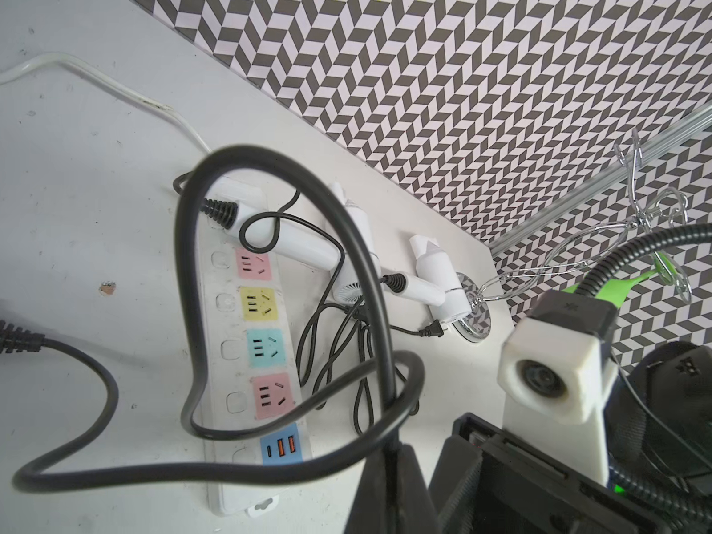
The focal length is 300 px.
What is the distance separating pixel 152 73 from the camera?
40.5 cm

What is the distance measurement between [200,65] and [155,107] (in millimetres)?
133

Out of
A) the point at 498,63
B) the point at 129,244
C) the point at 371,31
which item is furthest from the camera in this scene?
the point at 498,63

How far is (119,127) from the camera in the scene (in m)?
0.34

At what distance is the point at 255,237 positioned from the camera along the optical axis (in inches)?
12.55

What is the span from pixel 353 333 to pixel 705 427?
1.062ft

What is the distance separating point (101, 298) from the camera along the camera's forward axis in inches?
10.20

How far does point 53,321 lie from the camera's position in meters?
0.23

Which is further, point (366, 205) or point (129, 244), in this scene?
point (366, 205)

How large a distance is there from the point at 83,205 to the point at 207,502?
10.30 inches

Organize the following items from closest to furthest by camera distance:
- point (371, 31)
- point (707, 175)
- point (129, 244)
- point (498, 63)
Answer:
point (129, 244) → point (371, 31) → point (498, 63) → point (707, 175)

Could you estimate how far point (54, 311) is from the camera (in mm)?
238

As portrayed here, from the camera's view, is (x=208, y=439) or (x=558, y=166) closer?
(x=208, y=439)

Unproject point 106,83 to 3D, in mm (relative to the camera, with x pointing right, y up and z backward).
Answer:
(-269, 184, -356)

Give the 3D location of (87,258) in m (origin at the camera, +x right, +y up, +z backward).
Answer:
(-0.225, 0.005, -0.267)

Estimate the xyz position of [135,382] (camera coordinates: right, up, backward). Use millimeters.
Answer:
(-176, -88, -245)

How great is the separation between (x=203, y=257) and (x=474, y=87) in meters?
0.55

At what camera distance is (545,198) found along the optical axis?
81.8 cm

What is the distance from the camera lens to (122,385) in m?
0.24

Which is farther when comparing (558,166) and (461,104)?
(558,166)

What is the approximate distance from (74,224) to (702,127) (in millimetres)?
1104

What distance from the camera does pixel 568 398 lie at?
0.364ft

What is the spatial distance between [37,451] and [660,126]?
3.639 ft
